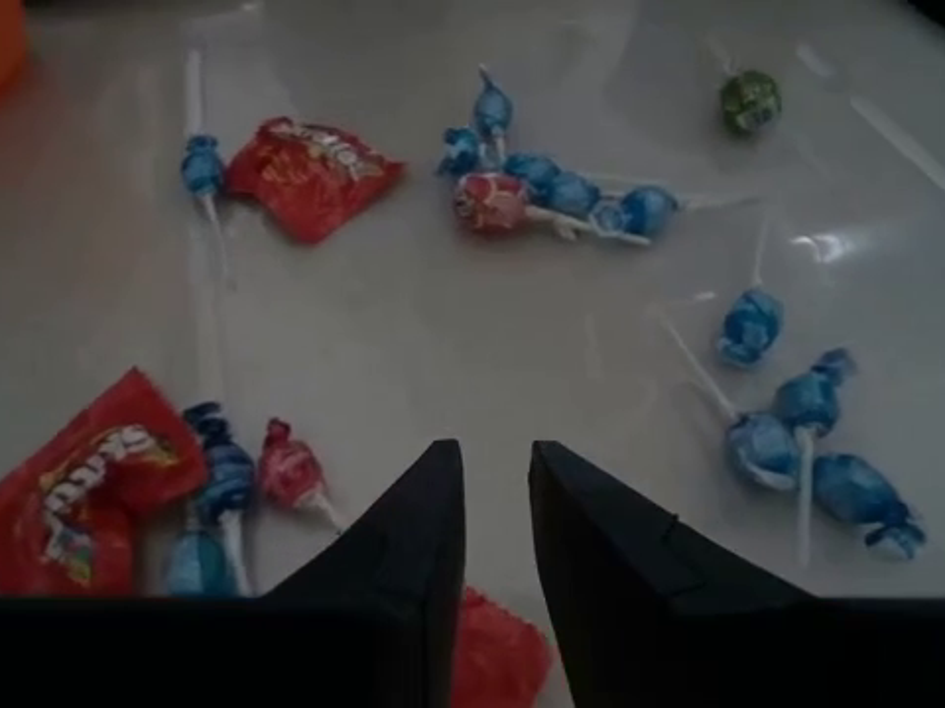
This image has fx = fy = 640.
Q: Relative to the red packet located at (38,539), is the gripper on the right or the left in this photo?
A: right
Q: From the camera's perspective, does the hand sit right or left of the green sweet located at (747,95)?
A: left
Q: With the green sweet located at (747,95) as the destination, does the red packet located at (38,539) travel closer to the camera or farther from the camera?
A: farther
